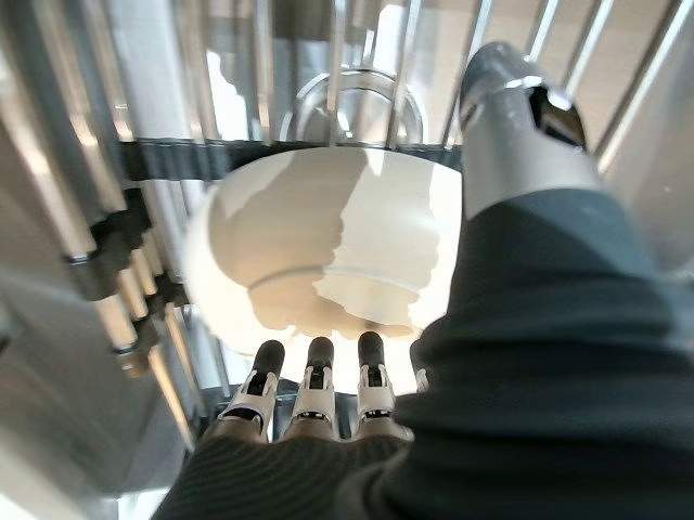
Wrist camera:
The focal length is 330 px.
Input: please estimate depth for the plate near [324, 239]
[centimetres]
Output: Somewhere near 13.8 cm.
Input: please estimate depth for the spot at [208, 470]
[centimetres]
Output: Somewhere near 6.6 cm.
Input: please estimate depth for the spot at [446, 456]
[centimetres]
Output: Somewhere near 4.9 cm.
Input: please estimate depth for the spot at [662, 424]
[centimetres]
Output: Somewhere near 4.1 cm.
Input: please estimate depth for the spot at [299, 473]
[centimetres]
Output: Somewhere near 6.4 cm.
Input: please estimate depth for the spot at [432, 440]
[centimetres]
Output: Somewhere near 5.2 cm.
